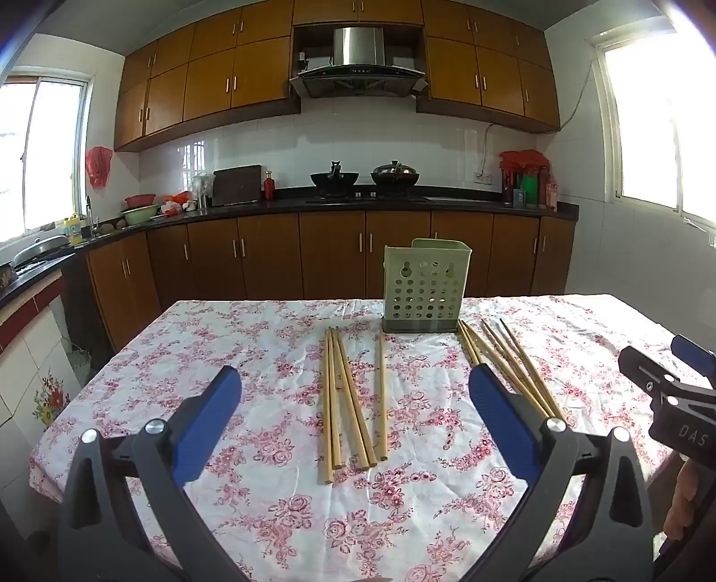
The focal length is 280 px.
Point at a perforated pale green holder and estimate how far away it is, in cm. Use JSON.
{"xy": [426, 276], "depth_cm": 40.6}
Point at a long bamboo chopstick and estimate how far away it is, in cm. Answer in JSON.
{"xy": [364, 435], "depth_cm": 25.1}
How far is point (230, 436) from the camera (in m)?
0.24
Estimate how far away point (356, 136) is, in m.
1.83
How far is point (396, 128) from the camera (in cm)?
180.8
